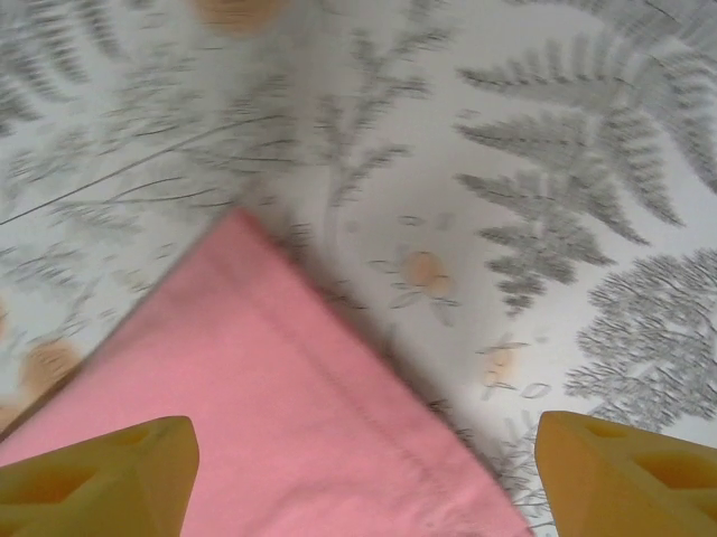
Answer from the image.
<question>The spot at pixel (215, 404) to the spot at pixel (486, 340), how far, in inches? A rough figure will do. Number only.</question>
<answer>4</answer>
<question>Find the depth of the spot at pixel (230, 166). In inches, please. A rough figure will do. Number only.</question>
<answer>7</answer>
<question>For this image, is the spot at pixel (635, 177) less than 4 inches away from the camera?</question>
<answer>No.</answer>
